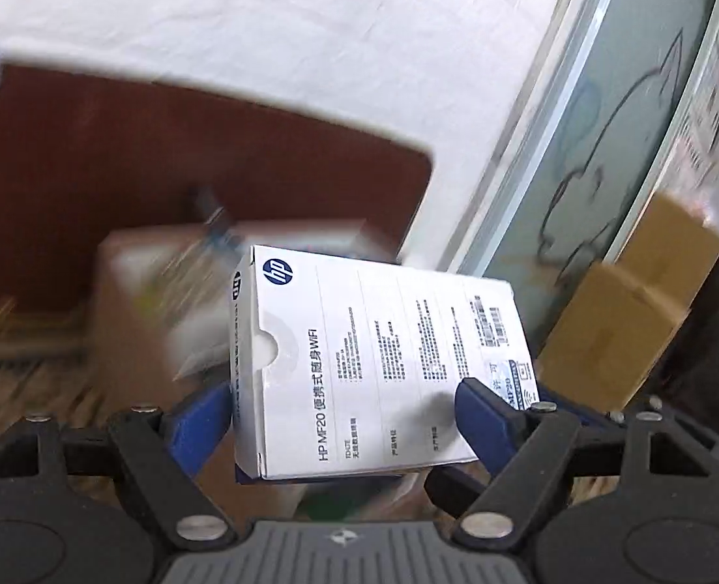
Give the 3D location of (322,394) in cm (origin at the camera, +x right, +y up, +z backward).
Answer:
(-1.0, -2.9, -13.6)

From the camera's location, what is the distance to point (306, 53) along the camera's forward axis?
0.42 meters

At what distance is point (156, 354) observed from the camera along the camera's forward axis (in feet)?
0.88

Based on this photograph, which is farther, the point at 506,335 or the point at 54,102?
the point at 54,102

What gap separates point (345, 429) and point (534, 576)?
0.09 meters

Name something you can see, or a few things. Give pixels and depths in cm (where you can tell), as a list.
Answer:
- white HP WiFi box [375,356]: 14.8 cm
- dark red board [193,152]: 37.0 cm
- glass panel [642,55]
- cardboard container [141,302]: 28.1 cm

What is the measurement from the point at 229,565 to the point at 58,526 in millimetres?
26

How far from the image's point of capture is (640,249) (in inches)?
54.98

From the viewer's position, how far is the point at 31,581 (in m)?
0.04

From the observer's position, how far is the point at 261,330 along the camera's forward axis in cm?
13.6

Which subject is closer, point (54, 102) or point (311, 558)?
point (311, 558)

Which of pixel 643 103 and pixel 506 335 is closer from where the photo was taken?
pixel 506 335

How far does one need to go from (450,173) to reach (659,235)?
107.3cm

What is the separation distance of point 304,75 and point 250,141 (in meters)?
0.10

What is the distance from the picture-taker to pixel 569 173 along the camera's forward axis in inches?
35.95

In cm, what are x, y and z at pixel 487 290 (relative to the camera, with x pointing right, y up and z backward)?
(4.9, 0.0, -18.0)

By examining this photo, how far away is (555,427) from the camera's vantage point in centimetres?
9.2

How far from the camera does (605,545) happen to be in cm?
5.3
